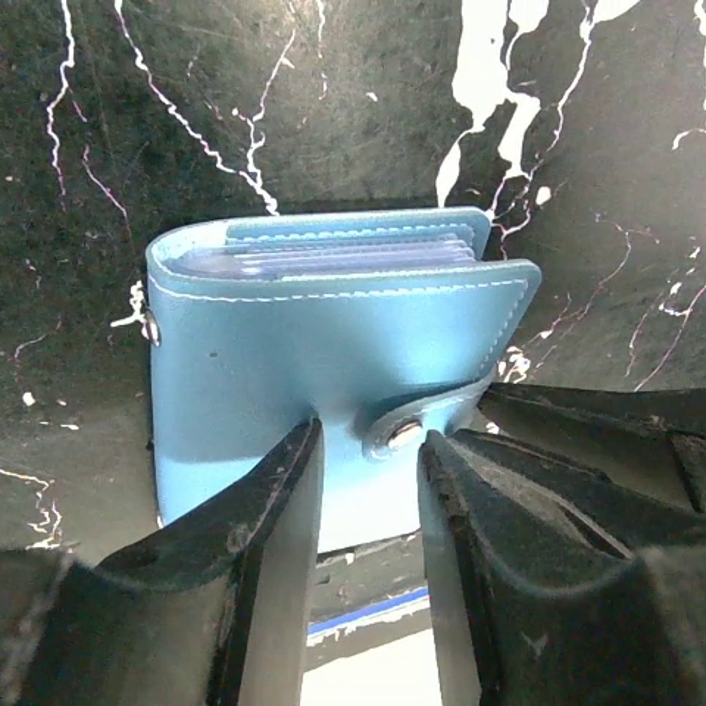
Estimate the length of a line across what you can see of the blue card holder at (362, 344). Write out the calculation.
Physical size: about 7.9 cm
Opposite edges: (151, 389), (494, 375)
Apparent size = sqrt((494 - 151)^2 + (389 - 375)^2) = 343 px
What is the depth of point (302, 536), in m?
0.113
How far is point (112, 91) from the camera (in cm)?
9.6
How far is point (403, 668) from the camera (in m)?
0.385
